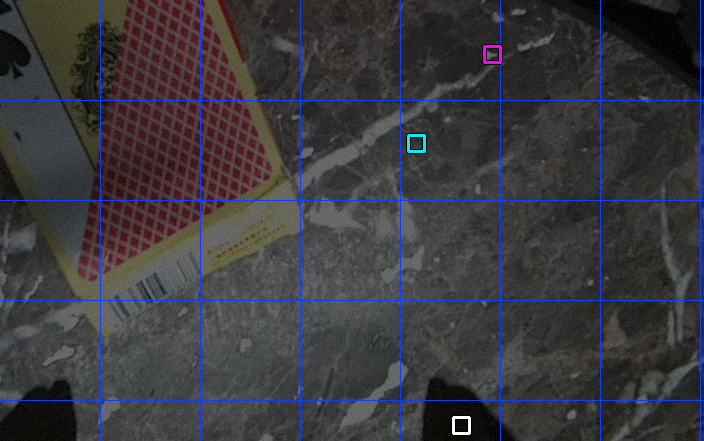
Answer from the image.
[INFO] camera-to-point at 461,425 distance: 0.097 meters
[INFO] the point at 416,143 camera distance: 0.194 meters
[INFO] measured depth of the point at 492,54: 0.200 meters
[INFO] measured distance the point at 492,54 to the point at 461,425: 0.138 meters
